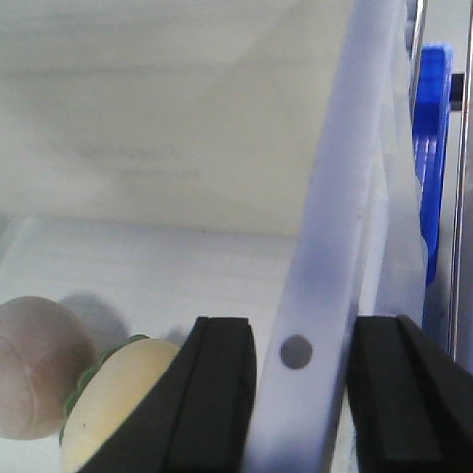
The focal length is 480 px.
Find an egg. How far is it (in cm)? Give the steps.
Pixel: (40, 349)
Endpoints: (41, 298), (41, 437)
Span in the image = 437 - 298 = 139 px
True span ≈ 8.0 cm
Depth = focal length * true span / span in the image = 480 * 8.0 / 139 = 27.6 cm
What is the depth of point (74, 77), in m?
0.263
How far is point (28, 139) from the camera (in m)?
0.326
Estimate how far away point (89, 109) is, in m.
0.283
